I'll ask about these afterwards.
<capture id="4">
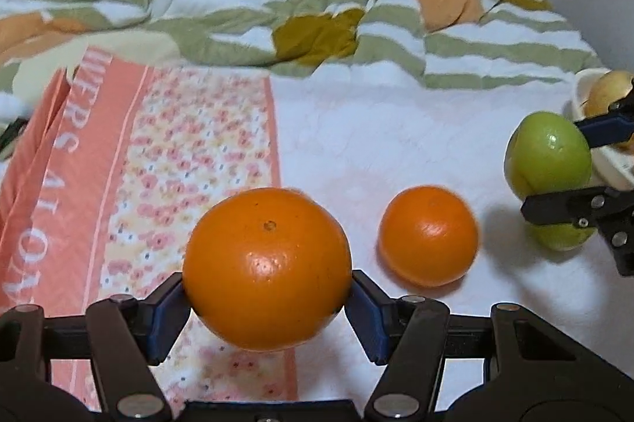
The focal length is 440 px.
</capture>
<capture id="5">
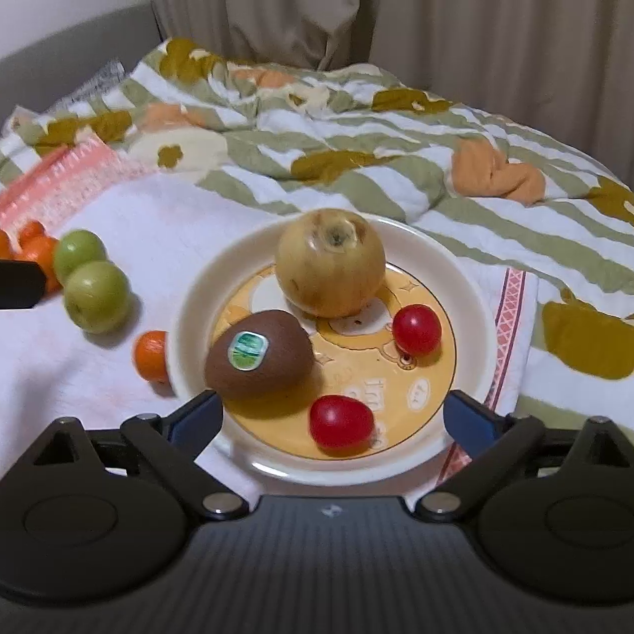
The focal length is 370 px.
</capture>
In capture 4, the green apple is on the right.
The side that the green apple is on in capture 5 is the left.
